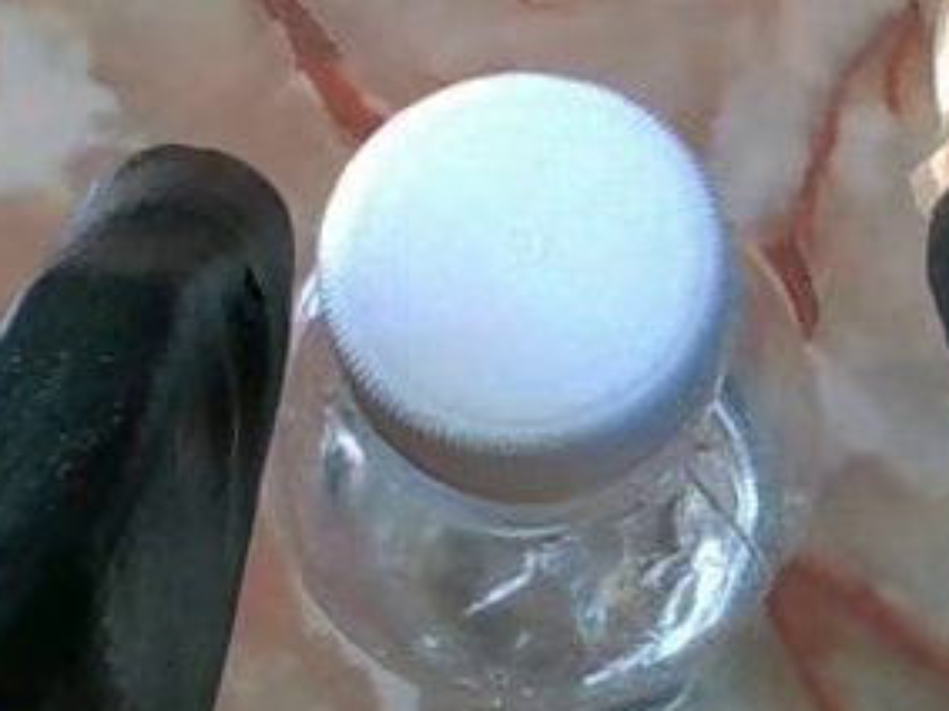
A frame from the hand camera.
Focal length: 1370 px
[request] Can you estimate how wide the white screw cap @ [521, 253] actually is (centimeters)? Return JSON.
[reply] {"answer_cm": 2.8}
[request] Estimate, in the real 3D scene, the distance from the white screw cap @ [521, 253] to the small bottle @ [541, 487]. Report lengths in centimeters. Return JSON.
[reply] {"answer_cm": 1.6}
